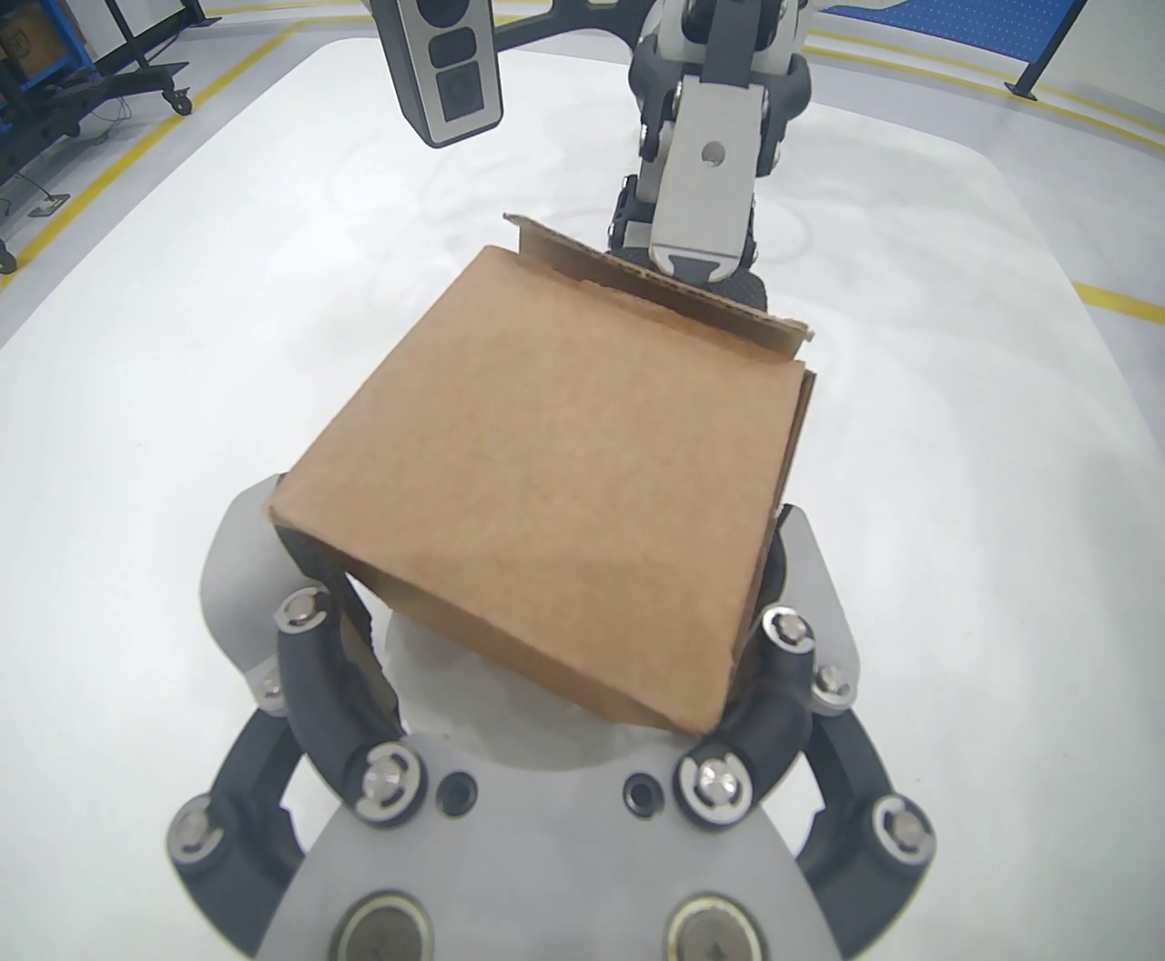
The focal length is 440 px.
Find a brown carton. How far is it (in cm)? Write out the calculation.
Location: (556, 479)
Edge pixels: (360, 390), (767, 545)
Size in pixels = sqrt((767 - 360)^2 + (545 - 390)^2) = 436 px
True size ≈ 9.0 cm
Distance = focal length * true size / size in pixels = 440 * 9.0 / 436 = 9.1 cm
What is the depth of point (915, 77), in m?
1.823
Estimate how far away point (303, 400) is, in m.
0.180
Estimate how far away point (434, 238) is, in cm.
23.2
